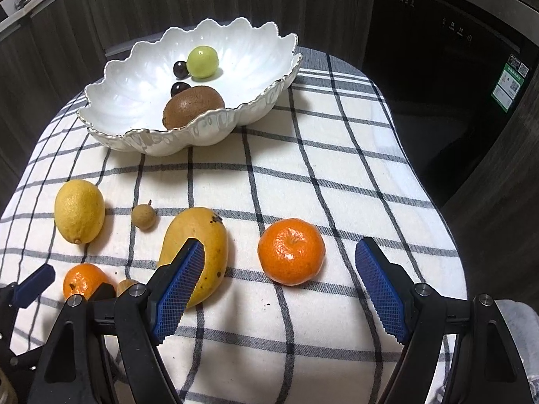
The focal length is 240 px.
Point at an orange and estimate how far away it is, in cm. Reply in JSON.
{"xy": [291, 249], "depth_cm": 14.5}
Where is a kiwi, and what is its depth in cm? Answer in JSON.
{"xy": [198, 100], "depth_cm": 21.0}
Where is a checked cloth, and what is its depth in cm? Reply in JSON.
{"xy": [263, 346], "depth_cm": 13.4}
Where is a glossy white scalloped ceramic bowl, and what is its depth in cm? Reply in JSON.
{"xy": [259, 63], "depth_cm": 31.5}
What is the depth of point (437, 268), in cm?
16.2
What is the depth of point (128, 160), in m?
0.240
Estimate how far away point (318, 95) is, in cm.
30.5
